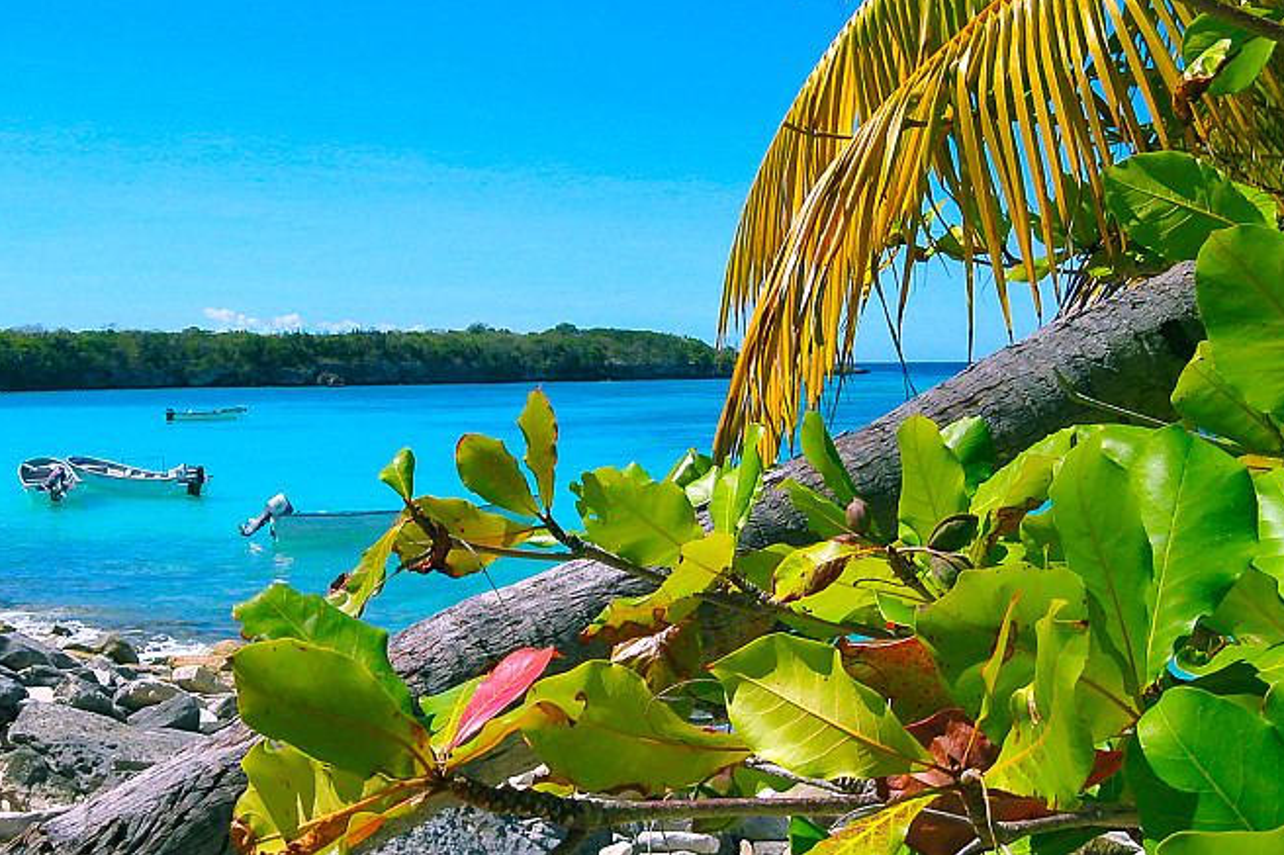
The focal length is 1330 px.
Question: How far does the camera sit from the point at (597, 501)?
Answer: Roughly 1265mm

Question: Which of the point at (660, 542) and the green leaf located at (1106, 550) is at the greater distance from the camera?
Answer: The point at (660, 542)

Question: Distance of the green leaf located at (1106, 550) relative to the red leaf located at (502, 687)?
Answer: Roughly 512mm

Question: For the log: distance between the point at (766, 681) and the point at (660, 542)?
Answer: Roughly 244mm

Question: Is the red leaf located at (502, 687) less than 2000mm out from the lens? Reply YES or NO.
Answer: YES

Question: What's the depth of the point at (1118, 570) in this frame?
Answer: Roughly 1038mm

